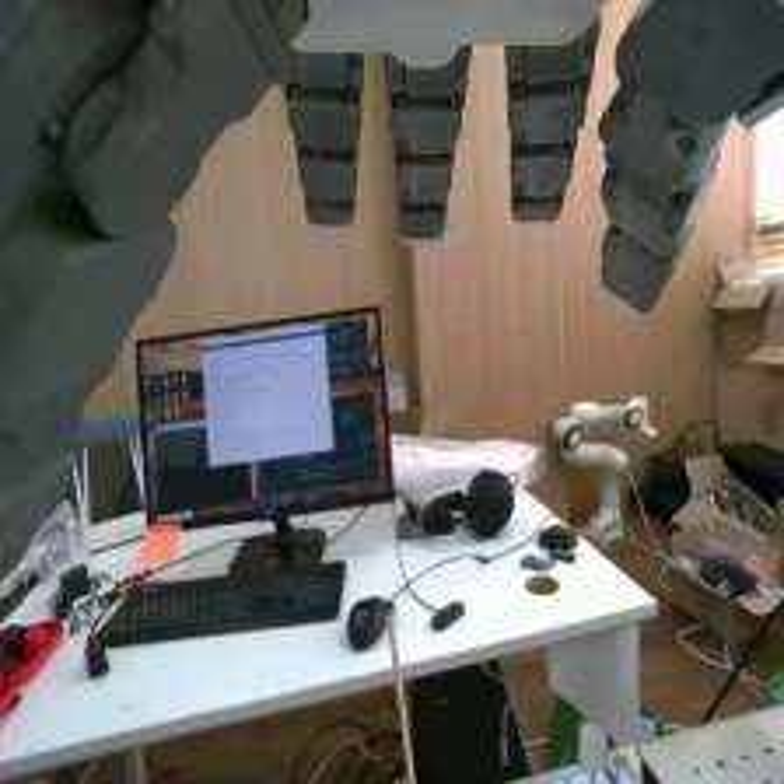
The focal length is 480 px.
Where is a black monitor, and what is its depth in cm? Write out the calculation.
Pixel: (274, 421)
Opposite edges: (146, 449), (387, 430)
Size in the image = sqrt((387 - 146)**2 + (449 - 430)**2) = 242 px
Physical size ~ 52.6 cm
Distance from the camera = focal length * physical size / size in the image = 480 * 52.6 / 242 = 104.3 cm
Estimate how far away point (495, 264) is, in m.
2.640
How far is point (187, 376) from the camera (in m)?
1.045
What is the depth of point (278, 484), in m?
1.037
